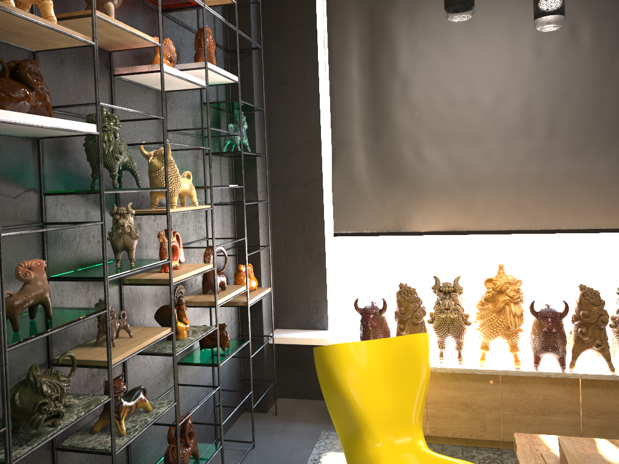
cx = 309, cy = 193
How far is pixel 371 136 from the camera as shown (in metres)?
4.10

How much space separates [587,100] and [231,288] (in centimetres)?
276

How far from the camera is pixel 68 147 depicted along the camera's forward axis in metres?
2.25

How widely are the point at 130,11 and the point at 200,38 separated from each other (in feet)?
1.62

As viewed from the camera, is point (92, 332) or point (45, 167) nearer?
point (45, 167)

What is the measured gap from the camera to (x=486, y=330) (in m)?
3.31

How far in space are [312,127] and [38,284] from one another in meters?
2.68

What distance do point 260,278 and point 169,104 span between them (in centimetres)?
154

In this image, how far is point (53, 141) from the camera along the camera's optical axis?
85.3 inches

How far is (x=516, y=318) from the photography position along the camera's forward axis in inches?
126

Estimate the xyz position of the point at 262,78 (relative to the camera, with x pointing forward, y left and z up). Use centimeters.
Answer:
(419, 37, 90)

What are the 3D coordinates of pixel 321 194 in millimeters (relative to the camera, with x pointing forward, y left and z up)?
(4198, -93, -12)

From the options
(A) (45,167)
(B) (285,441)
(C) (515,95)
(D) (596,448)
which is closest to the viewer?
(A) (45,167)

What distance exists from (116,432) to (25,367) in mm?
487

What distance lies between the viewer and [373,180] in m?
4.10

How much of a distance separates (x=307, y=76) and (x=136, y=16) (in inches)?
65.4

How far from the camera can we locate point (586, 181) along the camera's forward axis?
12.3 ft

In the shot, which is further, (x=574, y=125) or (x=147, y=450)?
(x=574, y=125)

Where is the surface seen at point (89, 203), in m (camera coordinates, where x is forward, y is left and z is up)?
(2.37, 0.98, -0.04)

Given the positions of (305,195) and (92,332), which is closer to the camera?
(92,332)

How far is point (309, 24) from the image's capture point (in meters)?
4.18

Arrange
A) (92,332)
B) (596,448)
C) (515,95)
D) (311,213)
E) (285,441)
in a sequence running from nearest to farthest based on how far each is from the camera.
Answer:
(92,332) → (596,448) → (285,441) → (515,95) → (311,213)

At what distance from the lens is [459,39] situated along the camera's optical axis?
3.92 meters
